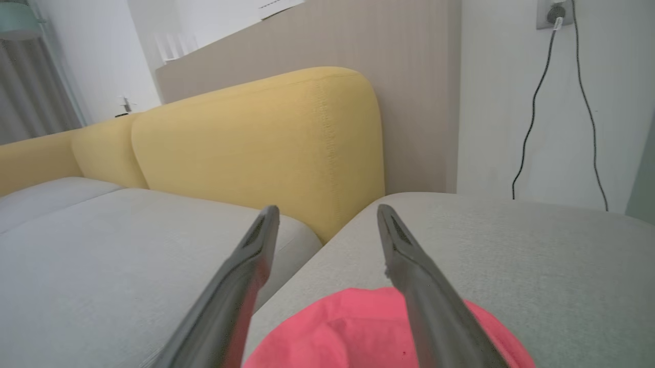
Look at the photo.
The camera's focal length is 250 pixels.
Q: Measured from the camera, is the surface at column 502, row 157 farther than the yellow backrest at column 256, row 138?
a: No b: Yes
A: b
Q: The surface at column 174, row 306 is it farther from camera than the surface at column 503, row 169?
a: No b: Yes
A: a
Q: So how far away from us is the surface at column 568, row 25 in this picture?
a: 65.6 cm b: 38.6 cm
A: a
Q: What's the length of the vector from the yellow backrest at column 256, row 138 to the surface at column 502, row 157?
a: 119.4 cm b: 168.4 cm c: 60.0 cm d: 84.6 cm
A: d
Q: I want to know how far the surface at column 121, row 123 is from the camera.
a: 120.3 cm b: 12.2 cm c: 26.1 cm d: 56.0 cm
A: a
Q: Tell me if the surface at column 480, row 284 is farther away than the surface at column 198, row 64.
a: No b: Yes
A: a
